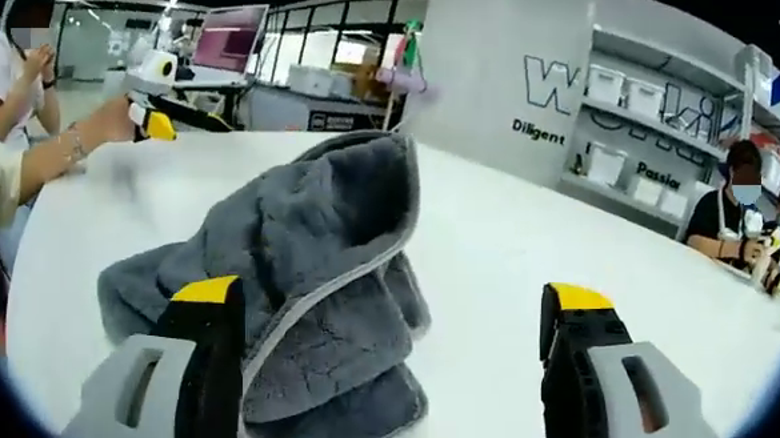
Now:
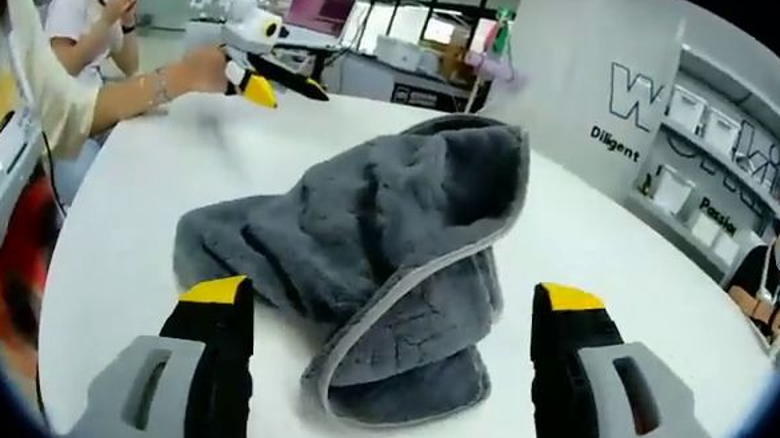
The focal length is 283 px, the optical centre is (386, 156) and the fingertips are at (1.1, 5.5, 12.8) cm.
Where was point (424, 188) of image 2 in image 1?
[313, 213]
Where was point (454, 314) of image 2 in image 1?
[361, 338]
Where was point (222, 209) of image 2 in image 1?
[135, 262]
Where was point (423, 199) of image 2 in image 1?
[313, 224]
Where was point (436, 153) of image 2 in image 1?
[321, 176]
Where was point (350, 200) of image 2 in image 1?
[242, 237]
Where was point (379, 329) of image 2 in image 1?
[280, 362]
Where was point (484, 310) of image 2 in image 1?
[399, 328]
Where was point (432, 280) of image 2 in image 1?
[327, 306]
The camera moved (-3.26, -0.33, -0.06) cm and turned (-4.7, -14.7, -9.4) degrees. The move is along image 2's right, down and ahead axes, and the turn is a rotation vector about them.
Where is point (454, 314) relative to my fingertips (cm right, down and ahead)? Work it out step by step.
Same point in image 1: (361, 338)
Lens distortion: too large to triangulate
Estimated depth ≈ 14.1 cm
Right of the camera ≈ 3.9 cm
Down from the camera ≈ 9.1 cm
Offset = (right, down, depth) - fingertips = (3.9, 9.1, 14.1) - (1.1, 5.5, 12.8) = (2.8, 3.6, 1.3) cm
Between the fingers? no
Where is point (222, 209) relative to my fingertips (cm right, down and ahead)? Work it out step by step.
Same point in image 1: (135, 262)
Lens distortion: too large to triangulate
Estimated depth ≈ 18.9 cm
Right of the camera ≈ -12.7 cm
Down from the camera ≈ 4.1 cm
Offset = (right, down, depth) - fingertips = (-12.7, 4.1, 18.9) - (1.1, 5.5, 12.8) = (-13.8, -1.4, 6.1) cm
Between the fingers? no
